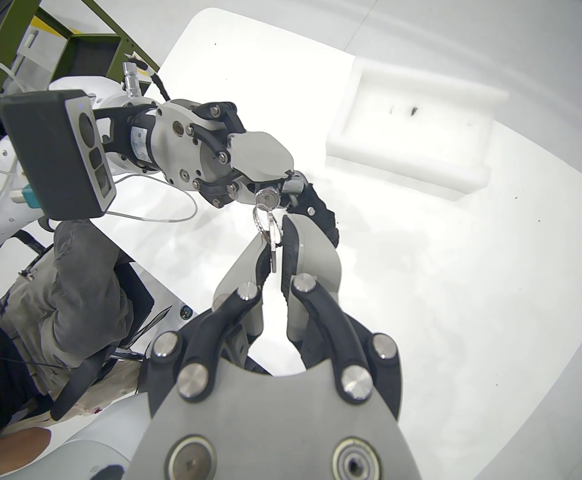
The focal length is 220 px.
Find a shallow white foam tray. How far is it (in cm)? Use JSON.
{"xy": [439, 145], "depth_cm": 35.2}
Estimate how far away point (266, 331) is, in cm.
41.4
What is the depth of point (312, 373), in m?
0.06
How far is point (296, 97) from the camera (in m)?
0.43
